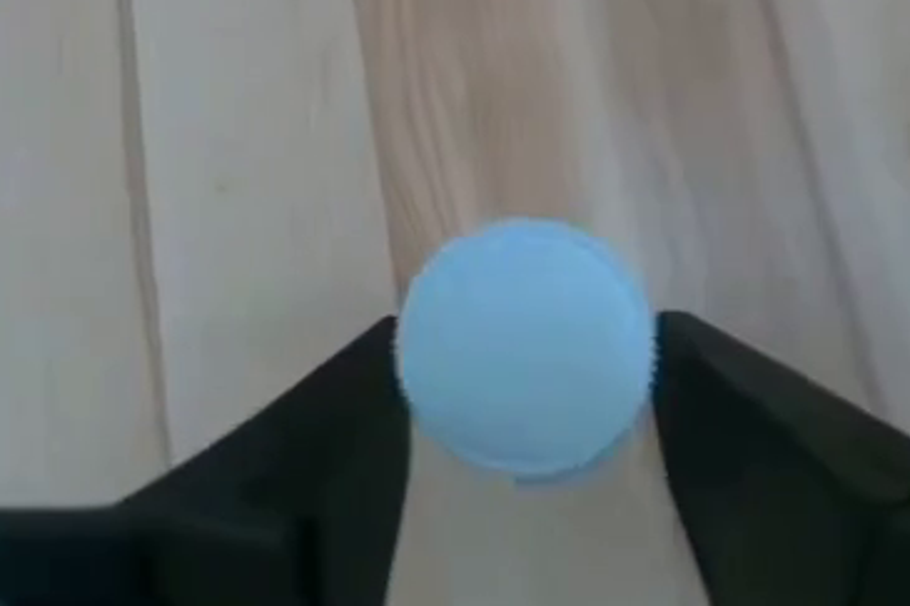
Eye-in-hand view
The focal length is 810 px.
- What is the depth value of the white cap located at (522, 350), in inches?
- Depth: 3.2 inches.
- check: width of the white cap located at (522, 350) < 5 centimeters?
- Yes.
